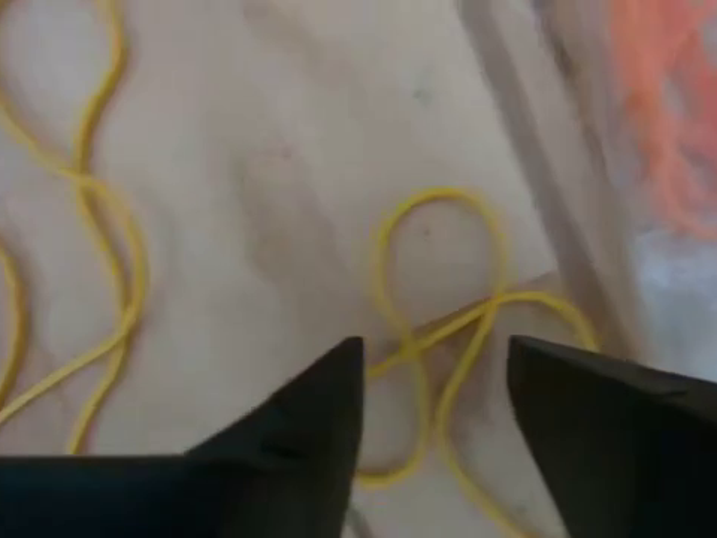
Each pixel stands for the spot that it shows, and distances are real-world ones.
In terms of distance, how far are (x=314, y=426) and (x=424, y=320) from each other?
0.06 m

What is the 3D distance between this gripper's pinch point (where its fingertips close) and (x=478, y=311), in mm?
15

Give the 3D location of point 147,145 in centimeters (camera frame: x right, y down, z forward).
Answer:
(-4.9, -2.9, 11.6)

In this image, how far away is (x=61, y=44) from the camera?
4.56 inches

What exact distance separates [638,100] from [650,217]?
26mm

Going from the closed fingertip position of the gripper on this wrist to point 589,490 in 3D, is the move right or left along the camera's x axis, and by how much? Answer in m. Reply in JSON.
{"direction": "right", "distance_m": 0.017}

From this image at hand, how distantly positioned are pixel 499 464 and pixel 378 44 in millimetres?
103

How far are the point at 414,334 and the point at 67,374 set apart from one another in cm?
8.4

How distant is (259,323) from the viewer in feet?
0.38

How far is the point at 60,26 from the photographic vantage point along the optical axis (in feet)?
0.38

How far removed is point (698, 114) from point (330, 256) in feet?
0.29

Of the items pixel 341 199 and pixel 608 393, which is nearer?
pixel 608 393

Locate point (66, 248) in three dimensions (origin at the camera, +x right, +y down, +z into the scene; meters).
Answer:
(-0.069, -0.005, 0.118)

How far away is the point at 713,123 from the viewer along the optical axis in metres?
0.10

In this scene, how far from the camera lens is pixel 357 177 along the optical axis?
4.45 inches

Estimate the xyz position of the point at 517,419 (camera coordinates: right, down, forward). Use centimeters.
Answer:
(3.3, 3.1, 9.7)

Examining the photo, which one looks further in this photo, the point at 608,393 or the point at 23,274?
the point at 23,274

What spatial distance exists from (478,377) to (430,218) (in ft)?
0.13

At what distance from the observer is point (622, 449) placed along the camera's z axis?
0.202 ft

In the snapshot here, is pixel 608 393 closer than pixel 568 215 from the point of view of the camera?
Yes

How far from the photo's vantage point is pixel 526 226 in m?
0.11

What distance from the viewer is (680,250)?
106mm

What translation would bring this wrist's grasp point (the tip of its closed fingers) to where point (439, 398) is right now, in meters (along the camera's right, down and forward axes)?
(0.002, 0.012, 0.006)

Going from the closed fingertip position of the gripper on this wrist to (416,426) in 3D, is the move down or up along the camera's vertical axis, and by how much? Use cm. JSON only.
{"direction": "down", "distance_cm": 1.9}

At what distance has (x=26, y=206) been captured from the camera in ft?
0.39
